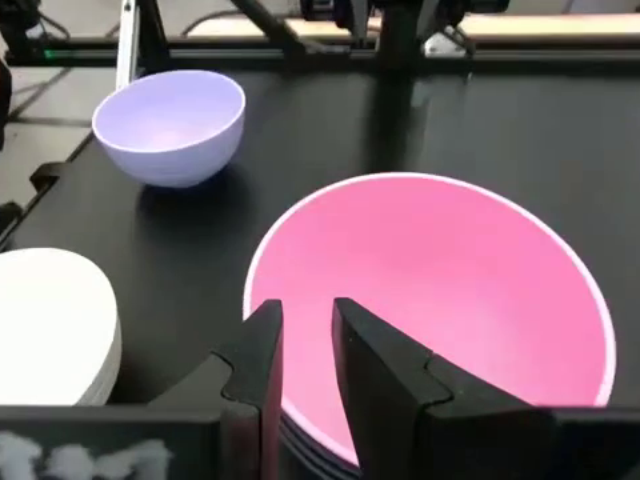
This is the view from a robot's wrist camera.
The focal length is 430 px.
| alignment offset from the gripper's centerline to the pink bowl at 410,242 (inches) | right by 3, then down by 1 |
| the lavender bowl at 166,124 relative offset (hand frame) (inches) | left by 5, then up by 0, then forward by 15 |
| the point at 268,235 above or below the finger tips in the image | above |
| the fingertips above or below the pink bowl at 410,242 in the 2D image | below |
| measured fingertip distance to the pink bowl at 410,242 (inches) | 6 |
